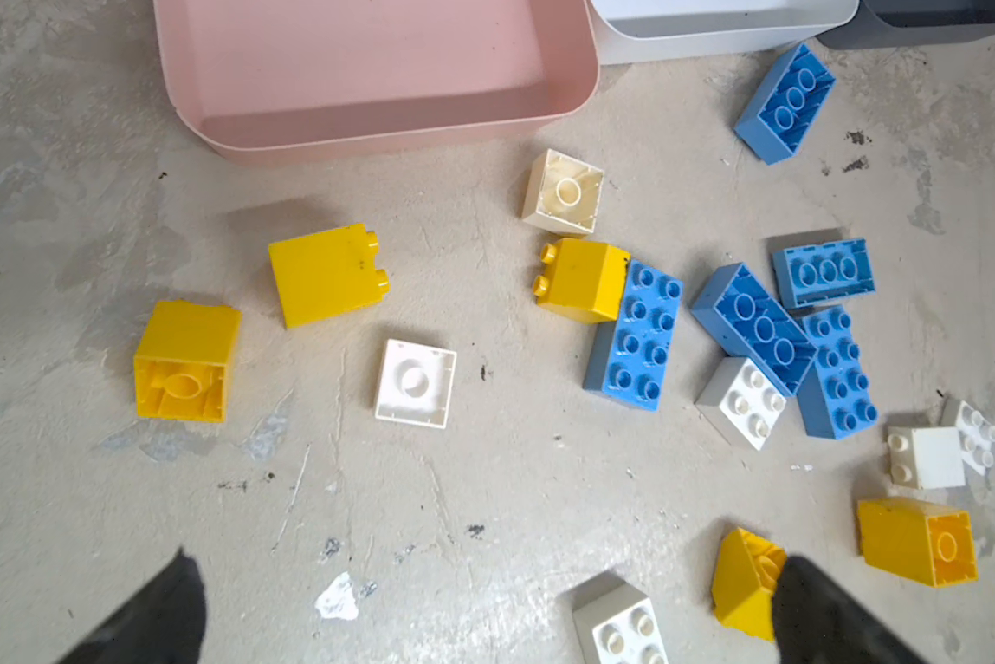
To tow the long blue lego seen at (794,87) toward the nearer side edge of the picture, do you pull it right?
A. yes B. no
-> A. yes
Pushing it toward the image centre, which direction does the long blue lego seen at (794,87) go: left or right?
A. left B. right
-> A. left
If the studs-up blue brick seen at (633,341) tows the yellow brick seen at (183,359) behind it, which way is the pair heading in the image, right or left?
A. right B. left
-> A. right
Cropping slivers off the image's upper edge, which object is lost sooner, the studs-up blue brick seen at (633,341) or the long blue lego seen at (794,87)?
A. the studs-up blue brick B. the long blue lego
-> B. the long blue lego
If the camera were rotated 180 degrees about its viewing axis, would the studs-up blue brick seen at (633,341) appear to the left of the gripper?
A. no B. yes
-> B. yes
Which vertical rule-of-thirds line is the yellow brick seen at (183,359) nearer to: right or left?
A. right B. left
-> B. left
